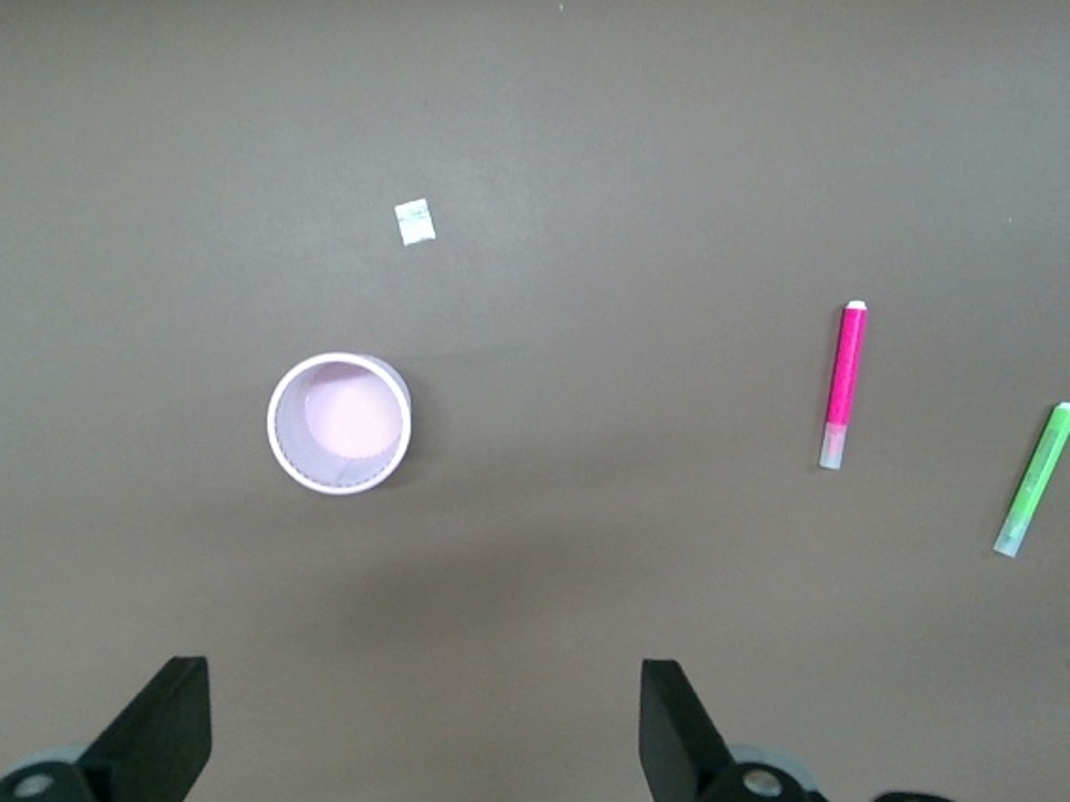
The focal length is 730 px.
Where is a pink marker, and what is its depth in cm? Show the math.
Pixel: (854, 320)
Opposite edges: (831, 467), (856, 301)
Span in the image = √((856 − 831)² + (467 − 301)²) = 168 px
True span ≈ 13.0 cm
Distance = focal length × true span ÷ span in the image = 730 × 13.0 ÷ 168 = 56.5 cm
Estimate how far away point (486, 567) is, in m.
0.57
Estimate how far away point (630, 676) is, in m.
0.59
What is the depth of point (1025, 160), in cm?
55.6
